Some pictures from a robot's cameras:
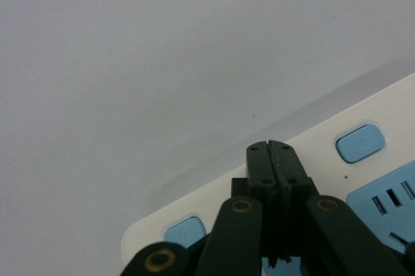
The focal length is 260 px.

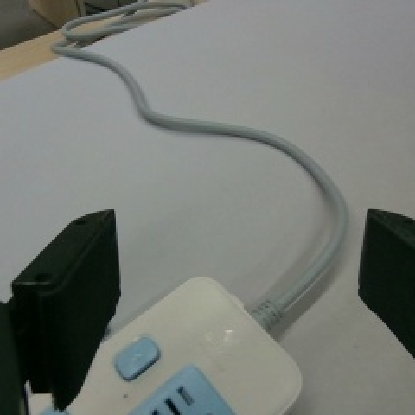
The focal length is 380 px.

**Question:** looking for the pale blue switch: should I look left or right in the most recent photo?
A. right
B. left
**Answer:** B.

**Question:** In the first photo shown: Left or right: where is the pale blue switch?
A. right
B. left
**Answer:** A.

